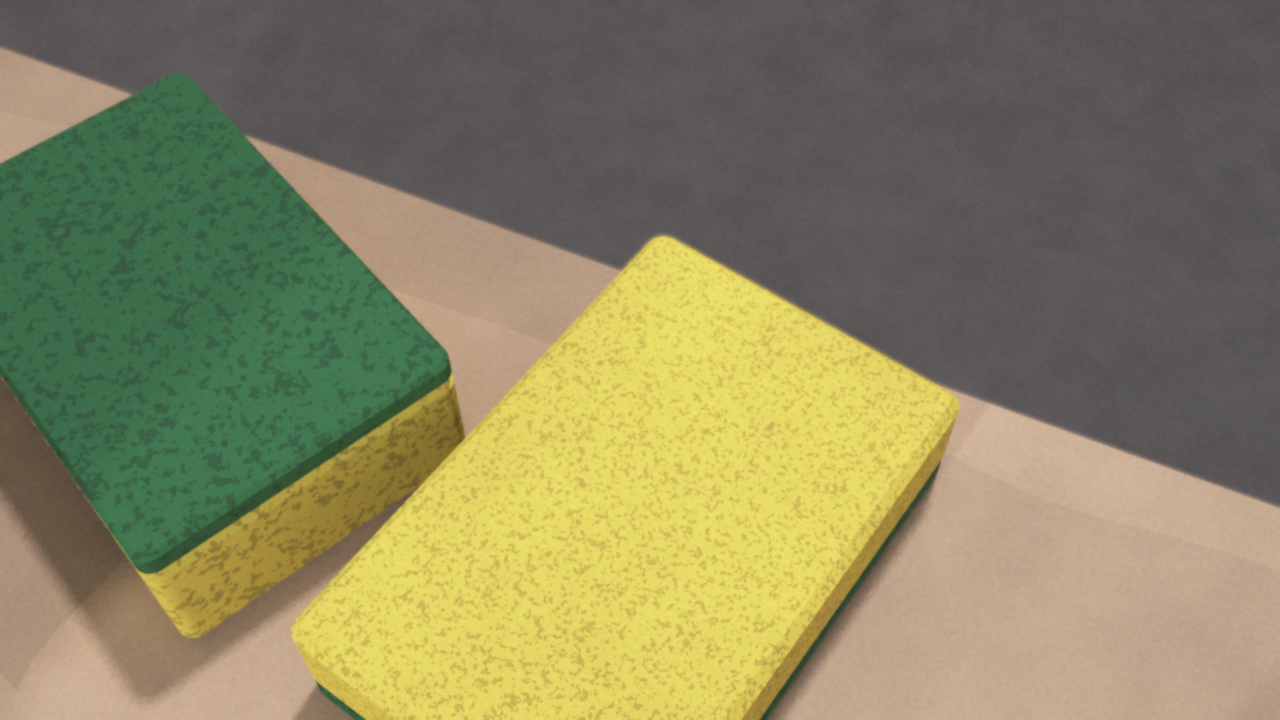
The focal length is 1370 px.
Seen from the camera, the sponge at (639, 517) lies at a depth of 238 mm.
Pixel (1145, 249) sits 1359 mm from the camera.
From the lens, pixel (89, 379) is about 246 mm away.
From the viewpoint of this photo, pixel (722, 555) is 234 mm away.
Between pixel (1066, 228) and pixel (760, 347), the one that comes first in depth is pixel (760, 347).
